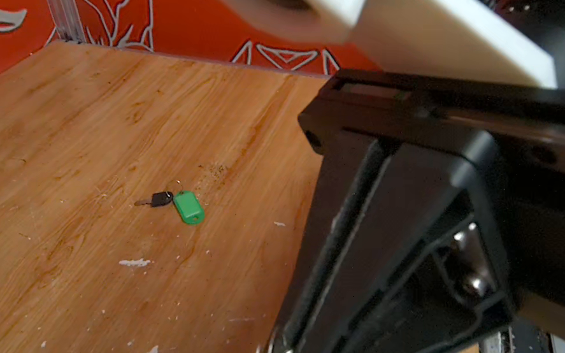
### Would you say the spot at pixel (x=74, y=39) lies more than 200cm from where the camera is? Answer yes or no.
No

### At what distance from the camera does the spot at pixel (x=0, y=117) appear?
Around 58cm

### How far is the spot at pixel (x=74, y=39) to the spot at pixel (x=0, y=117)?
Around 32cm

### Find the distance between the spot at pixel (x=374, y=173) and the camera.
Around 13cm

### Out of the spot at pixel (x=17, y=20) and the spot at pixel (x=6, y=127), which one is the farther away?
The spot at pixel (x=17, y=20)

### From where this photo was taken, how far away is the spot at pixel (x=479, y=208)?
Around 11cm

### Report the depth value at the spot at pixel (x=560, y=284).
Around 12cm

